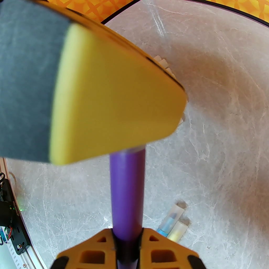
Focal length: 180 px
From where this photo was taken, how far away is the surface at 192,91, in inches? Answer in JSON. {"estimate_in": 10.2}
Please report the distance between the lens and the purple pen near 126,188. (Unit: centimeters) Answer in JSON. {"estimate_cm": 6.8}
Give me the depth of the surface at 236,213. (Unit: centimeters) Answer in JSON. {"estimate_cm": 16.9}
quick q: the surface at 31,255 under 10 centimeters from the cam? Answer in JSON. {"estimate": false}
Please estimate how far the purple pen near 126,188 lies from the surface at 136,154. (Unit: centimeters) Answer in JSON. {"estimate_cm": 1.5}
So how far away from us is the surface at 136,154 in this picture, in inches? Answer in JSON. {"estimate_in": 2.6}
